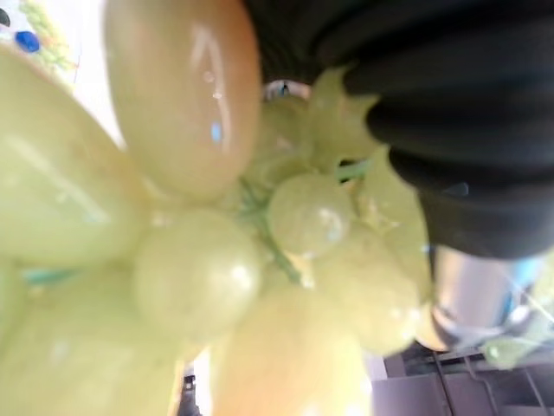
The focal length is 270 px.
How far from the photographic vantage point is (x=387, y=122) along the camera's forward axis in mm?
57

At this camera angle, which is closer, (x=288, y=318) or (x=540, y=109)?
(x=540, y=109)

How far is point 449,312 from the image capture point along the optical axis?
0.242 feet

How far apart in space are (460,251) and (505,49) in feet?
0.15

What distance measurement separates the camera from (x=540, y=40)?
3.2 centimetres

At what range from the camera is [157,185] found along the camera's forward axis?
64mm

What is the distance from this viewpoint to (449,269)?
0.232 feet

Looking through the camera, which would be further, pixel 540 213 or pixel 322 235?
pixel 322 235

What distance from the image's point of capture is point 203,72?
0.175 feet

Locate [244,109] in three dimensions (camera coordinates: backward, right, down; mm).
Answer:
(-60, -9, -26)

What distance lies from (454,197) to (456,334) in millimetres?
45

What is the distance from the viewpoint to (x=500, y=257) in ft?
0.20

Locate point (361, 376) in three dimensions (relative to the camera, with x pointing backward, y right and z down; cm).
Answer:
(-7.1, 2.0, 4.0)

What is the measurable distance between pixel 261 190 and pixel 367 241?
34mm

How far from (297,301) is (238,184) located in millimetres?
35

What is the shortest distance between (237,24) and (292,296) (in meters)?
0.06

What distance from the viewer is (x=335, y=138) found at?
71 mm

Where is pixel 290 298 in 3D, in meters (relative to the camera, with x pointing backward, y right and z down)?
(-0.073, 0.002, 0.020)

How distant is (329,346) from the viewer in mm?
68
